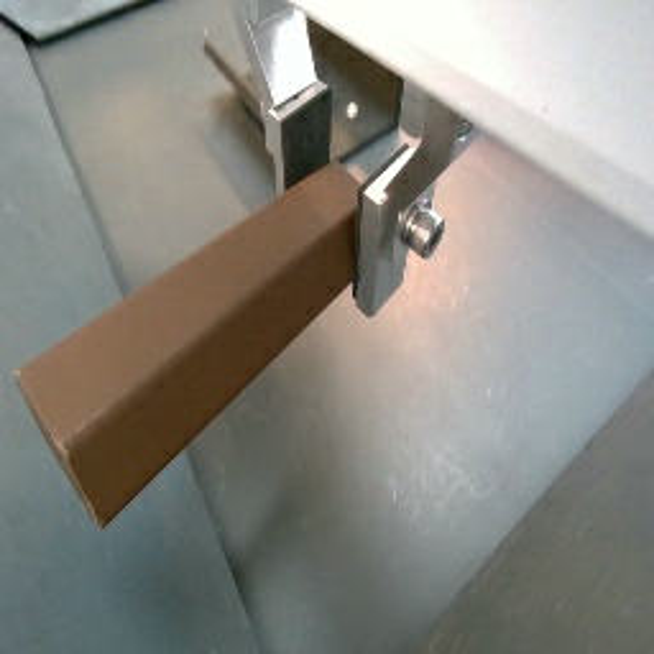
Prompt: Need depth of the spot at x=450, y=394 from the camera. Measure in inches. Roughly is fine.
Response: 8 in

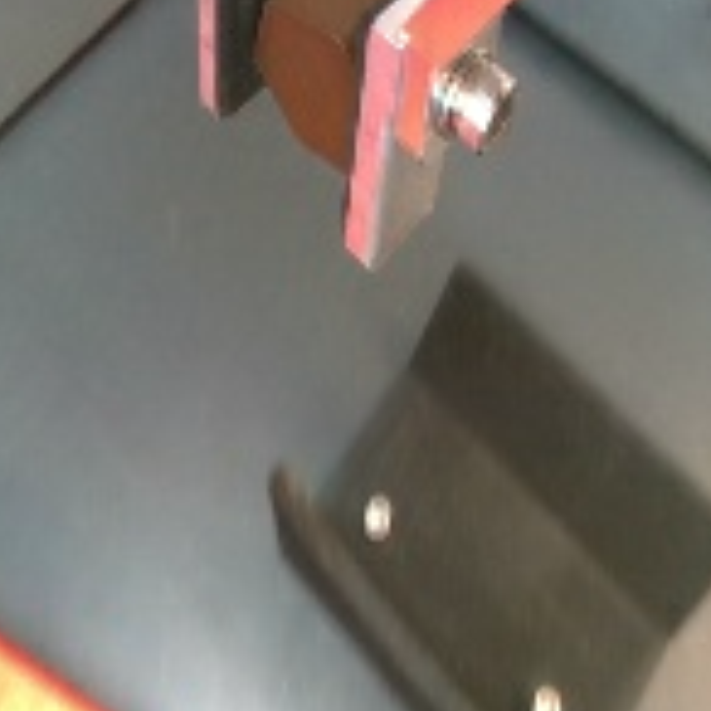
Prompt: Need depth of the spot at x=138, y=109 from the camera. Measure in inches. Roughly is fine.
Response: 14 in

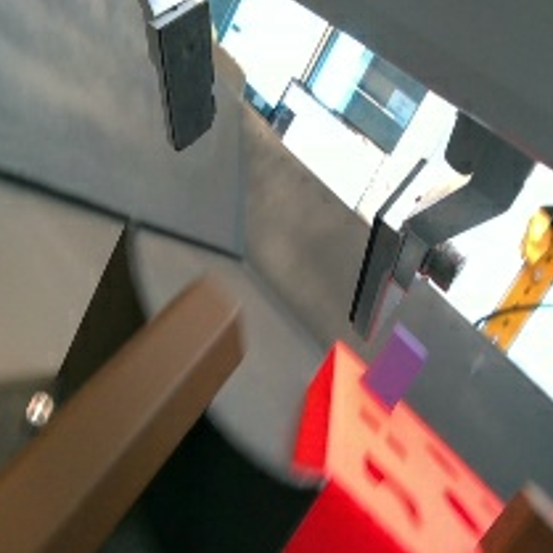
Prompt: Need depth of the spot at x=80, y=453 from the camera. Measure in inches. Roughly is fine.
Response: 4 in

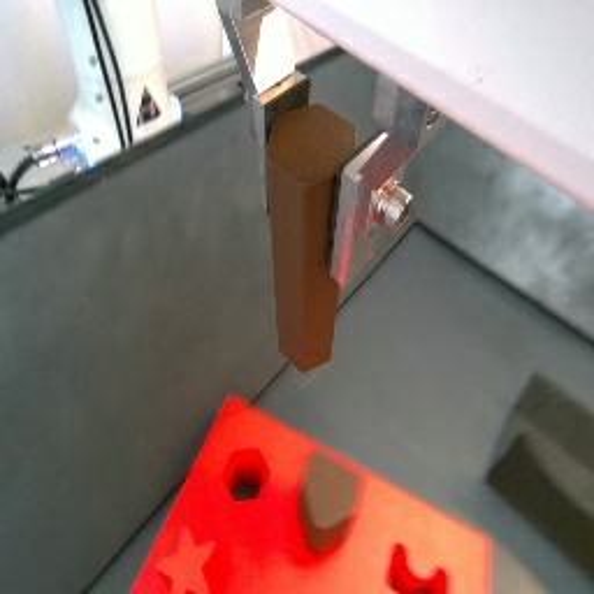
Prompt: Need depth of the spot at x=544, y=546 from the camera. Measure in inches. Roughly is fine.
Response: 13 in

